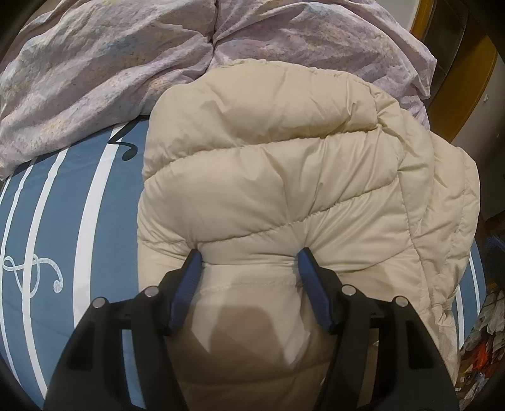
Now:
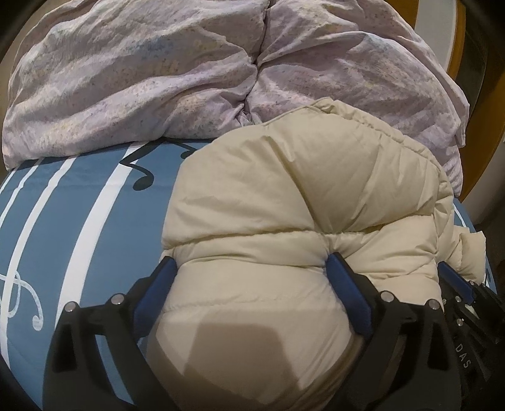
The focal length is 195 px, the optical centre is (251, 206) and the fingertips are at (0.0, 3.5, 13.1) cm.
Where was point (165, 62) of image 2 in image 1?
[133, 55]
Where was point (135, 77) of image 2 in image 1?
[109, 72]
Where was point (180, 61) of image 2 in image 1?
[145, 52]
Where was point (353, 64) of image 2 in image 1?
[295, 31]
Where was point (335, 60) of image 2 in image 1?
[278, 30]
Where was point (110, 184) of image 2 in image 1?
[103, 161]
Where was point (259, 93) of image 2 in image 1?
[216, 66]
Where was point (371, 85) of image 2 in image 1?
[314, 47]
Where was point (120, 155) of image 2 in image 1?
[107, 137]
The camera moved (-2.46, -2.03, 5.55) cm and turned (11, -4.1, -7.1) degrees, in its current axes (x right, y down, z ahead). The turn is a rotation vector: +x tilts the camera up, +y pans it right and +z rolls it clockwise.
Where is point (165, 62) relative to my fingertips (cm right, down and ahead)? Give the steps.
In image 1: (133, 55)
Lens distortion: too large to triangulate
Depth ≈ 18.3 cm
Right of the camera ≈ -11.2 cm
Down from the camera ≈ -18.7 cm
From the fingertips = (right, down, depth) − fingertips = (-11.2, -18.7, 18.3) − (0.0, 3.5, 13.1) = (-11.2, -22.2, 5.2) cm
Would closing now pinch that exact spot? no
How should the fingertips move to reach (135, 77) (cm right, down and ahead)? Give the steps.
In image 1: (109, 72)
Lens distortion: too large to triangulate
Depth ≈ 18.5 cm
Right of the camera ≈ -15.8 cm
Down from the camera ≈ -17.4 cm
From the fingertips = (right, down, depth) − fingertips = (-15.8, -17.4, 18.5) − (0.0, 3.5, 13.1) = (-15.8, -20.9, 5.4) cm
Would closing now pinch that exact spot? no
